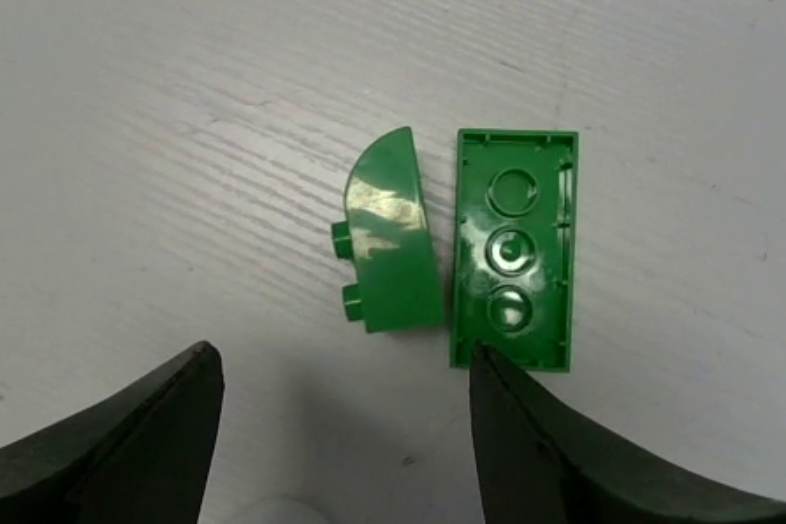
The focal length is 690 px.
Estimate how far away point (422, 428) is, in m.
0.196
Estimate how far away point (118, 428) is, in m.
0.095
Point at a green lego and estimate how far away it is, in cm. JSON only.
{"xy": [516, 203], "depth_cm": 18.6}
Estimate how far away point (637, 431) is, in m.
0.193
